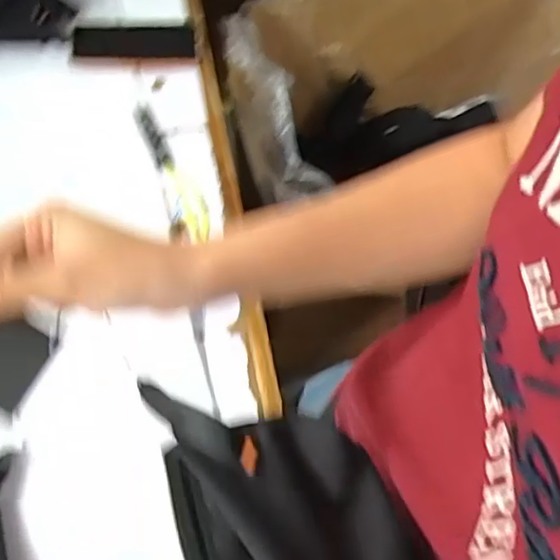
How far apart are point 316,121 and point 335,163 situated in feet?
0.44

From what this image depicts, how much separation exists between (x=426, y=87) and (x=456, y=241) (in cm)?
108.7

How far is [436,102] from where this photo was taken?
137.9 cm

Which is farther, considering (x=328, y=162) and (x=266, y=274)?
(x=328, y=162)

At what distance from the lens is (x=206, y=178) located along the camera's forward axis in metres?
0.66

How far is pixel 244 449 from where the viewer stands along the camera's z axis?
0.796ft

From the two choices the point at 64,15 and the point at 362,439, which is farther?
the point at 64,15

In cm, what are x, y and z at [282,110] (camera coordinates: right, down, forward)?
(0.2, -25.0, 87.4)

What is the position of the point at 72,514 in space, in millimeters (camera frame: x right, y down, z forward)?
(-178, 200, 489)

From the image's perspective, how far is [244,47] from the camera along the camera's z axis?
1.00m

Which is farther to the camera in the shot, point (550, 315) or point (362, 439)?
point (362, 439)

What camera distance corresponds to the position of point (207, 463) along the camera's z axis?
0.23 m

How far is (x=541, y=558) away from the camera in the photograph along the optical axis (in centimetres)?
19.0

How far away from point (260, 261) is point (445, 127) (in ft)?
4.01

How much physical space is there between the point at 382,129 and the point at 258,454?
125.9 centimetres

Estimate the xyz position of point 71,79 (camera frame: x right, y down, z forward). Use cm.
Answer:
(-27.7, -26.5, 75.3)

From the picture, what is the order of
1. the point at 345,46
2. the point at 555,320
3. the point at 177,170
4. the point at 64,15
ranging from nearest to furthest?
the point at 555,320, the point at 177,170, the point at 64,15, the point at 345,46

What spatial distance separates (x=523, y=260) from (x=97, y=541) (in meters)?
0.42

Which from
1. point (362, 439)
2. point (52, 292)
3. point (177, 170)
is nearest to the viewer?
point (52, 292)

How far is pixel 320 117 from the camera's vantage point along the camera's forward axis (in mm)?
1328

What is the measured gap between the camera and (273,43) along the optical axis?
113.1cm

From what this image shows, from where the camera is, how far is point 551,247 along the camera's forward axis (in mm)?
199

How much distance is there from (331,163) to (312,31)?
35.5 cm
